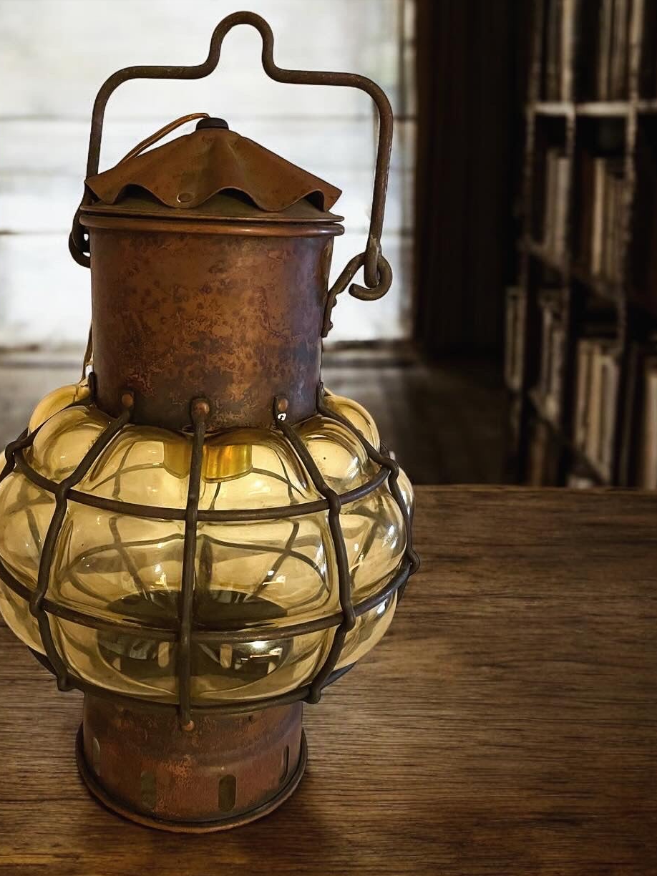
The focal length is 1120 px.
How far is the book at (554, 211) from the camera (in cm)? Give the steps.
Endpoints: (558, 149), (553, 258)
True size ≈ 31.4 cm
Apparent size = √((558 - 553)² + (258 - 149)²) = 109 px
Depth = focal length · true size / apparent size = 1120 · 31.4 / 109 = 322.6 cm
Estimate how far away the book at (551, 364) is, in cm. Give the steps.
Endpoints: (554, 290), (545, 419)
True size ≈ 38.4 cm
Apparent size = √((554 - 545)² + (419 - 290)²) = 129 px
Depth = focal length · true size / apparent size = 1120 · 38.4 / 129 = 333.4 cm
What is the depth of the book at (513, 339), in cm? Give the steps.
Endpoints: (515, 286), (512, 391)
True size ≈ 35.4 cm
Apparent size = √((515 - 512)² + (391 - 286)²) = 105 px
Depth = focal length · true size / apparent size = 1120 · 35.4 / 105 = 377.6 cm
